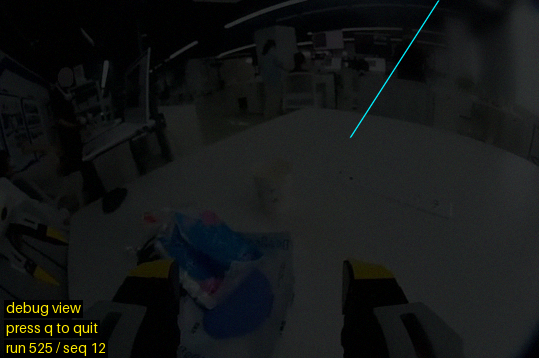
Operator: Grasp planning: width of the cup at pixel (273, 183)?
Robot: 5.6 cm.
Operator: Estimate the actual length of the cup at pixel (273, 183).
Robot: 9.2 cm.
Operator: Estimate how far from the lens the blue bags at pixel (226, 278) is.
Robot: 19.7 cm.
